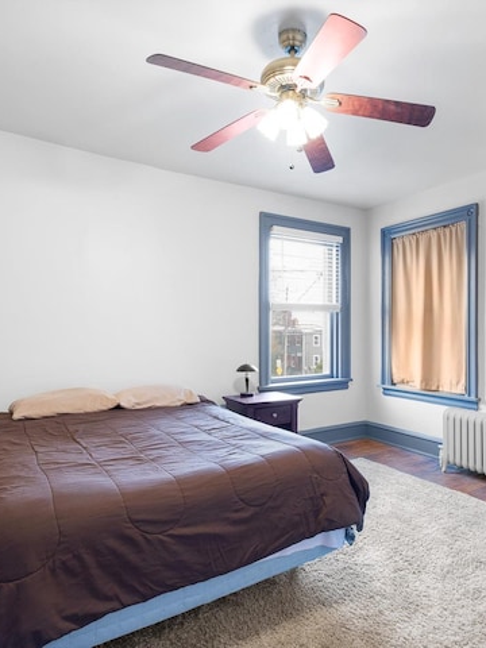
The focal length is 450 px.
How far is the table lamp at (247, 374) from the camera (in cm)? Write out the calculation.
Opposite edges: (245, 363), (251, 397)
Real size ≈ 31.4 cm
Size in pixels = √((251 - 245)² + (397 - 363)²) = 35 px
Depth = focal length · real size / size in pixels = 450 · 31.4 / 35 = 403.7 cm
